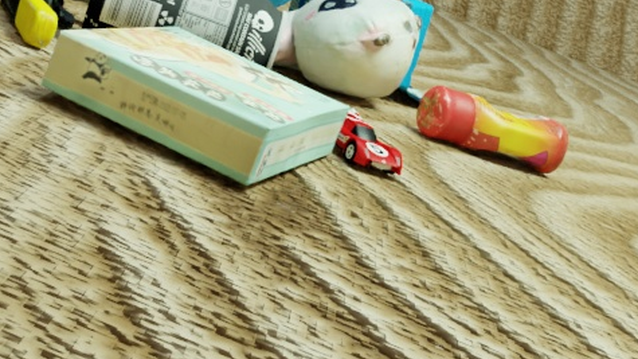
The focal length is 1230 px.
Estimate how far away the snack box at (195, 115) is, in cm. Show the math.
Edges: (59, 35), (325, 157)
Real size ≈ 18.9 cm
Apparent size = √((325 - 59)² + (157 - 35)²) = 293 px
Depth = focal length · real size / apparent size = 1230 · 18.9 / 293 = 79.3 cm
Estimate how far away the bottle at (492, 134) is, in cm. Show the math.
Edges: (418, 105), (566, 151)
Real size ≈ 14.0 cm
Apparent size = √((566 - 418)² + (151 - 105)²) = 155 px
Depth = focal length · real size / apparent size = 1230 · 14.0 / 155 = 111.1 cm
